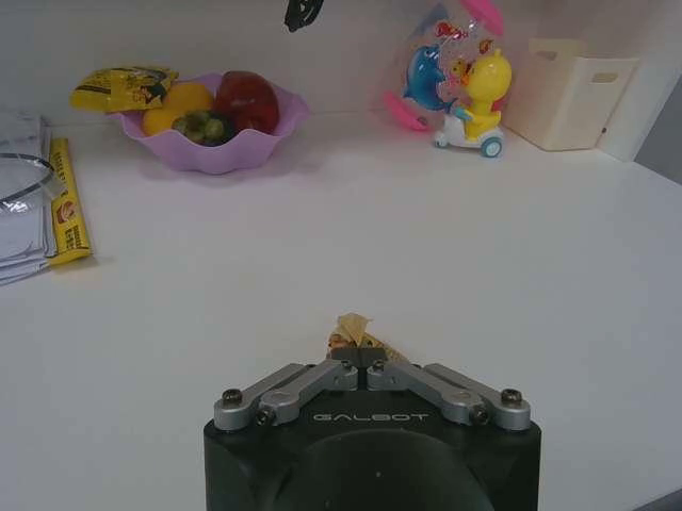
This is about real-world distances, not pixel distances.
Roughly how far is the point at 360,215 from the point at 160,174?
0.221 m

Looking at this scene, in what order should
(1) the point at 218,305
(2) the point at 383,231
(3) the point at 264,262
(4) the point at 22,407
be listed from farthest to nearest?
(2) the point at 383,231 > (3) the point at 264,262 > (1) the point at 218,305 > (4) the point at 22,407

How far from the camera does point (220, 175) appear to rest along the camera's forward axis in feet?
1.485

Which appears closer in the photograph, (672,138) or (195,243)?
(195,243)

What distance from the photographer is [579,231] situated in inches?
16.29

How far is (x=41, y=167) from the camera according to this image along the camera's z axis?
1.283 feet

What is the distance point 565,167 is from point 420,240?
28.7 cm

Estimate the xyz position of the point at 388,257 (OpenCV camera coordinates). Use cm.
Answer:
(4.5, -0.2, 36.0)

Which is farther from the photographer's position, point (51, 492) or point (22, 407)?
point (22, 407)

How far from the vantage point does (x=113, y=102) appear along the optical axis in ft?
1.451

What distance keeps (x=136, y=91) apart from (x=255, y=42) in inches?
7.13

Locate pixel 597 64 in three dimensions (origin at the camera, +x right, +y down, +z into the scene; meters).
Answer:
(0.322, -0.241, 0.509)

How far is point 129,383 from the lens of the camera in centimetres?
24.5

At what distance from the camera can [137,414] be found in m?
0.230

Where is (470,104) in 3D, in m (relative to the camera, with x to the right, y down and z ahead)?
(0.170, -0.195, 0.524)

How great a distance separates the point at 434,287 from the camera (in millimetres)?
331

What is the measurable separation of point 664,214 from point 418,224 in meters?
0.285

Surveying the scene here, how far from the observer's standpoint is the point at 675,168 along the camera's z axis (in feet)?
1.754

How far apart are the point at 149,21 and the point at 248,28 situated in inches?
4.65

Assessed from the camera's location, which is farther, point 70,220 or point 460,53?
point 460,53

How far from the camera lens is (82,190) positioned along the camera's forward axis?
407mm

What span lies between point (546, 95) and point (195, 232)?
1.612 feet

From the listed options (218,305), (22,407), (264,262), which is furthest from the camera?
(264,262)
